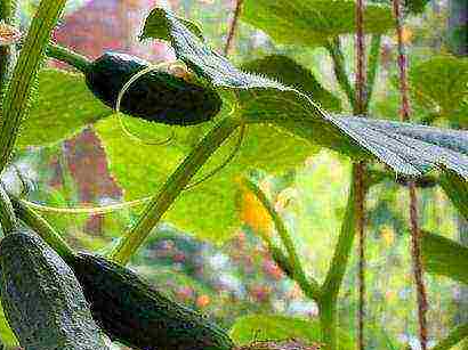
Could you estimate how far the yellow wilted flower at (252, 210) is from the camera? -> 102.3 cm
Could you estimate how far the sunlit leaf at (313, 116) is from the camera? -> 68.1 cm
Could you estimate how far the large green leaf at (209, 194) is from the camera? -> 102.0 cm
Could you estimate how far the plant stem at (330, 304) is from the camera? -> 97.4 cm
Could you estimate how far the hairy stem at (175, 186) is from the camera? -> 77.0 cm
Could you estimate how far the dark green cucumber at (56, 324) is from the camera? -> 65.3 cm
